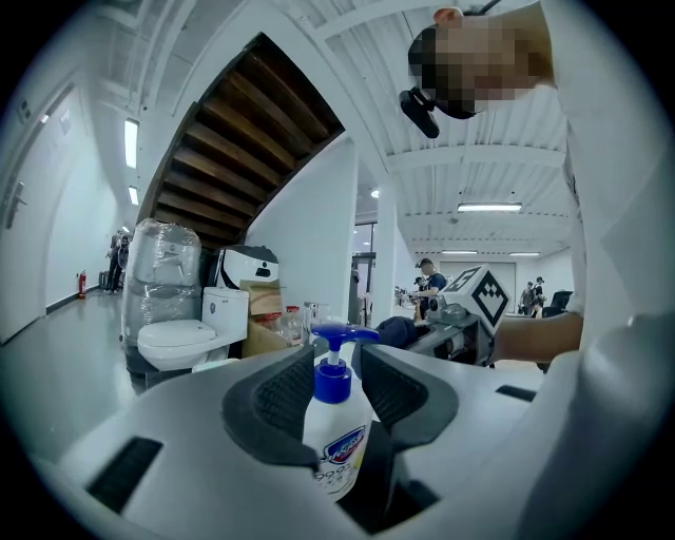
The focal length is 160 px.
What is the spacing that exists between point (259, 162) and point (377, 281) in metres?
1.965

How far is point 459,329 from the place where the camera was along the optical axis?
0.475 ft

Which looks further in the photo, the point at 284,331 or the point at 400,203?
the point at 400,203

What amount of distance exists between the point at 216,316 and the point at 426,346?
114.5 centimetres

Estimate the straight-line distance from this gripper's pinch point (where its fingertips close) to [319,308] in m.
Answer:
0.485

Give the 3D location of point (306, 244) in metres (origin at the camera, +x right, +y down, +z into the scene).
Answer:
(-0.322, -0.252, 1.573)

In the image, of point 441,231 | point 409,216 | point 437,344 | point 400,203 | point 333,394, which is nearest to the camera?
point 333,394

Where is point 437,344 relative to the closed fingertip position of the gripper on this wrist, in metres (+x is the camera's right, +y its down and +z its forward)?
(0.093, 0.024, 0.030)

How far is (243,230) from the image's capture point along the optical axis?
79.80 inches

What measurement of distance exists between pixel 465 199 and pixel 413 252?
252.5 centimetres

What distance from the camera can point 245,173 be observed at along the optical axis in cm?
148.6

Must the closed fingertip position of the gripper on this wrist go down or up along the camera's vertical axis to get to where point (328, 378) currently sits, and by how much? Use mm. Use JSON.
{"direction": "down", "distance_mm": 26}

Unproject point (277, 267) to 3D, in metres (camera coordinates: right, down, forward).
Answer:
(-0.608, -0.018, 1.544)

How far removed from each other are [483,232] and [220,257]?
547.0 cm

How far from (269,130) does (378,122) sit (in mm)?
1172

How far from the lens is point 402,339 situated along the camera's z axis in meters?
0.159

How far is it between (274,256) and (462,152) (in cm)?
249.7

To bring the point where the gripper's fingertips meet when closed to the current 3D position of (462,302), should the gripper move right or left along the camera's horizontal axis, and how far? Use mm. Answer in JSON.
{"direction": "right", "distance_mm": 143}

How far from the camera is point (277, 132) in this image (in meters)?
1.246

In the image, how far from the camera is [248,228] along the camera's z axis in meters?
2.057

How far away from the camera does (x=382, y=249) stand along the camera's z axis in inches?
80.40

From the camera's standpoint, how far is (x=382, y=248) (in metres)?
2.045

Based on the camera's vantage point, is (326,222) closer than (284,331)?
No

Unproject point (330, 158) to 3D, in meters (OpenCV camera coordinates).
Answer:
(-0.089, -1.269, 1.616)

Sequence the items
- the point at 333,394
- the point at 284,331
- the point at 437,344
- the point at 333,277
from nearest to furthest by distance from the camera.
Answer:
the point at 333,394
the point at 437,344
the point at 284,331
the point at 333,277

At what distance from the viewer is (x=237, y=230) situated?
6.864ft

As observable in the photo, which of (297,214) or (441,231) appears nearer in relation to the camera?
(297,214)
